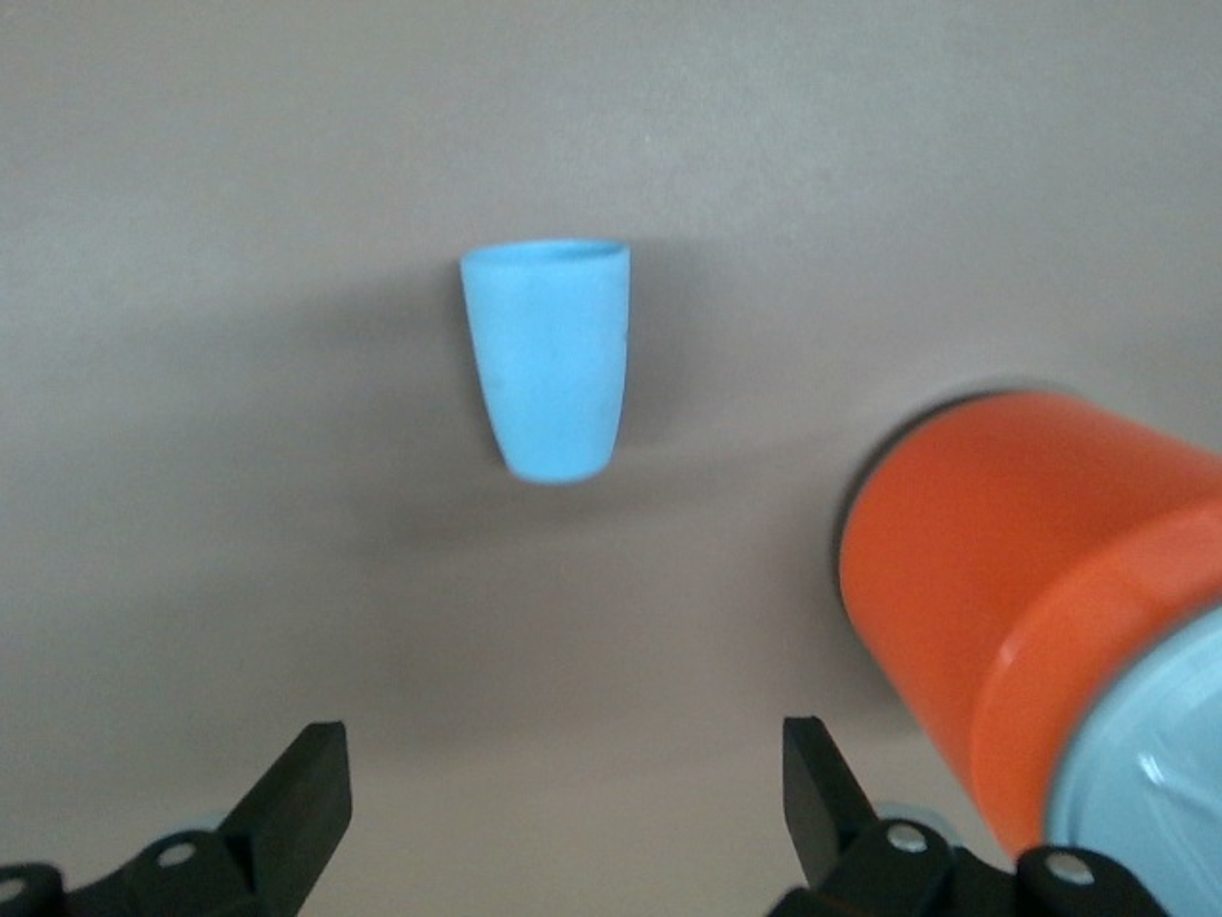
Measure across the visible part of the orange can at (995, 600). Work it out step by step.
Physical size ≈ 16.3 cm
Endpoints: (913, 712), (1129, 422)
Apparent size = √((1129 - 913)² + (712 - 422)²) = 362 px
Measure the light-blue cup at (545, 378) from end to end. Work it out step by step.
Physical size ≈ 12.0 cm
Endpoints: (545, 241), (545, 482)
Apparent size = 482 - 241 = 241 px
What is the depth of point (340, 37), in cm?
34.3
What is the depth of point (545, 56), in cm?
34.7
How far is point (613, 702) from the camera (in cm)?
46.0
